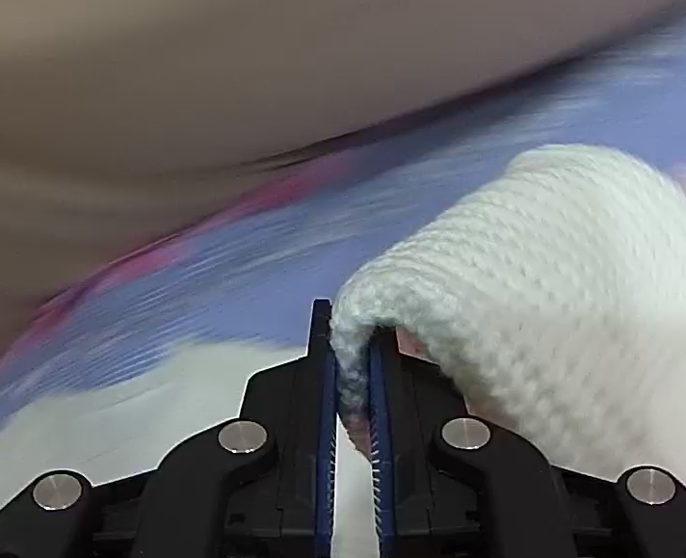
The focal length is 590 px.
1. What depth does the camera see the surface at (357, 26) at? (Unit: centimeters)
Approx. 33.9 cm
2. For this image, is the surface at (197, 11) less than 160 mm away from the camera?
No
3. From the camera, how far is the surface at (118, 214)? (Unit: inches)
Approx. 22.7 in
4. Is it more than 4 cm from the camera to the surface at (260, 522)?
Yes
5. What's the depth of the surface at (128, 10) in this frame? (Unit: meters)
Approx. 0.304 m
